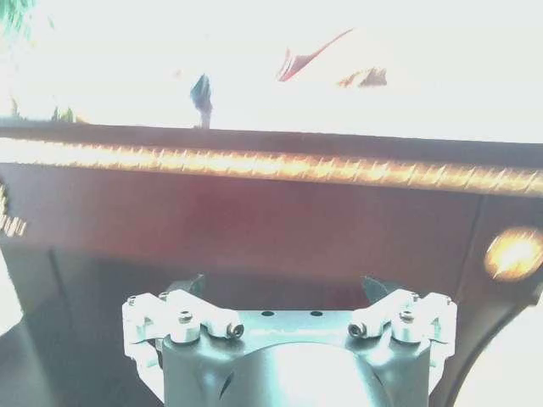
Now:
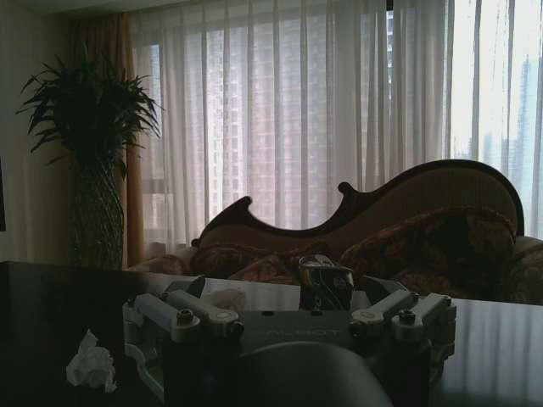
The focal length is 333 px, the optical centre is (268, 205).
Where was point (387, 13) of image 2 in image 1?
out of view
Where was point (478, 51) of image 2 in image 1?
out of view
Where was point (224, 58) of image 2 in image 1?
out of view
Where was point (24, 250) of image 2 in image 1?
out of view
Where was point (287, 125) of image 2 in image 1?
out of view
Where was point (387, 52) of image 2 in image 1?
out of view
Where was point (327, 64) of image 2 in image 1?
out of view
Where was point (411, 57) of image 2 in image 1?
out of view
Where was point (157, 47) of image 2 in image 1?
out of view
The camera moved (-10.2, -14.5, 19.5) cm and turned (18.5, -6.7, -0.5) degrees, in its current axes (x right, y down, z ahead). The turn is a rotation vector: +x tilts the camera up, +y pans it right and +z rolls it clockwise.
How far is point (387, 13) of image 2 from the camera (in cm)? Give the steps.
Match in image 1: out of view, so can't triangulate
Depth by eye ≈ 214.8 cm
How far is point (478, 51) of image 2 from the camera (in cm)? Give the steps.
Match in image 1: out of view, so can't triangulate
Depth by eye ≈ 202.0 cm
